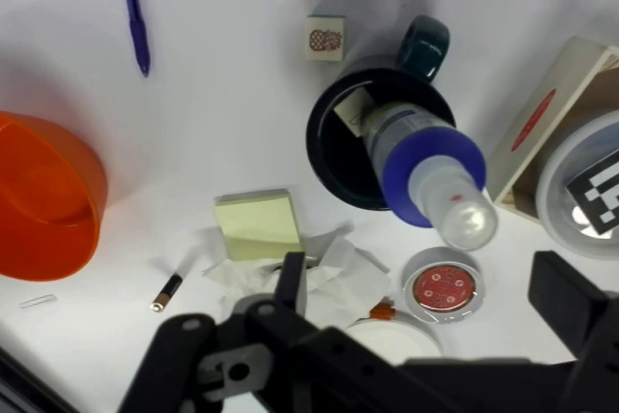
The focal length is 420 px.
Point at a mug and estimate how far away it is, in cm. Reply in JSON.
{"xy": [395, 78], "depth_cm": 26.5}
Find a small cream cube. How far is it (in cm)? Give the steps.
Pixel: (326, 26)
Edges: (304, 37), (344, 38)
Apparent size = √((344 - 304)² + (38 - 37)²) = 40 px
Actual size ≈ 3.0 cm
Distance from the camera = focal length · actual size / apparent size = 420 · 3.0 / 40 = 31.5 cm
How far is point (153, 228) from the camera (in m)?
0.45
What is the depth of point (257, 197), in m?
0.42
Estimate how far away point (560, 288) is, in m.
0.14
